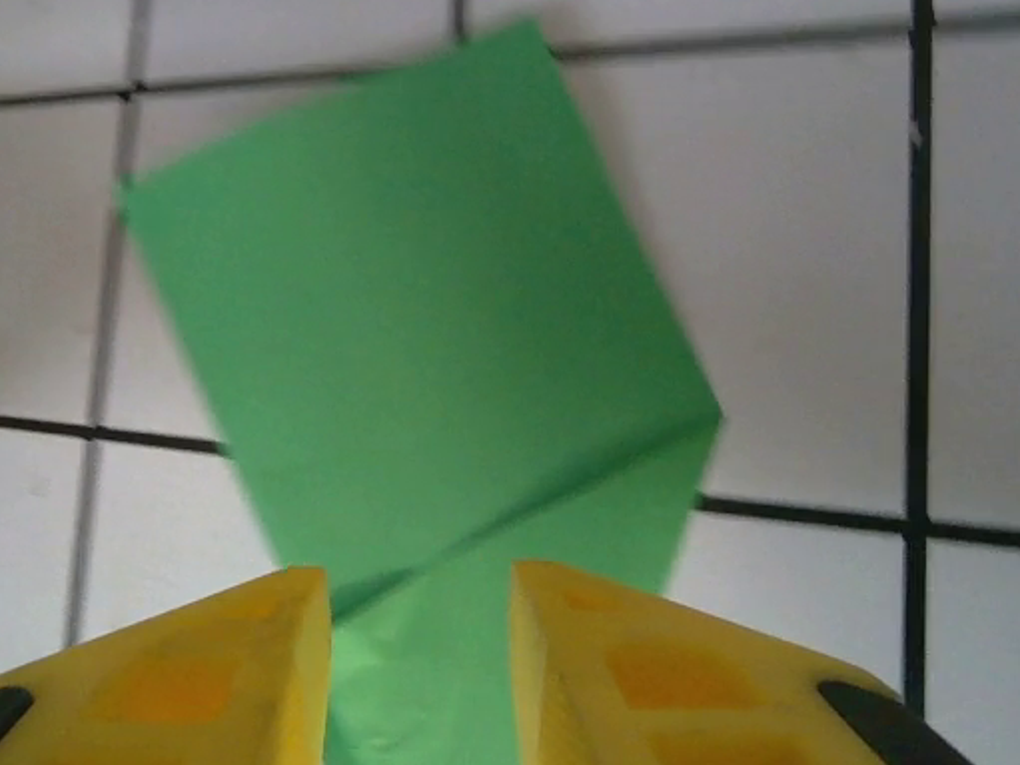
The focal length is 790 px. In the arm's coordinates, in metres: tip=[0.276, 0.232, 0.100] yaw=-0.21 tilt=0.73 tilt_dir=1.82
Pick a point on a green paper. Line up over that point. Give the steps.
Green paper: at (422, 326)
Spot straight below the gripper: (552, 537)
Offset right in the picture ≈ -0.025 m
Offset up in the picture ≈ 0.046 m
Picture right, in the arm's axes = (cos(yaw), sin(yaw)) = (cos(-0.21), sin(-0.21)) = (0.978, -0.208)
Picture up, in the arm's axes = (-sin(yaw), cos(yaw)) = (0.208, 0.978)
Move = offset right × picture right + offset up × picture up = -0.025 × (0.978, -0.208) + 0.046 × (0.208, 0.978) = (-0.015, 0.050) m
Goal = tip + move = (0.276, 0.232) + (-0.015, 0.050) = (0.261, 0.282) m
Length of the move = √((-0.015)² + 0.050²) = 0.052 m
Already lined up (within 0.02 m)? 0.052 ≥ 0.02, so no
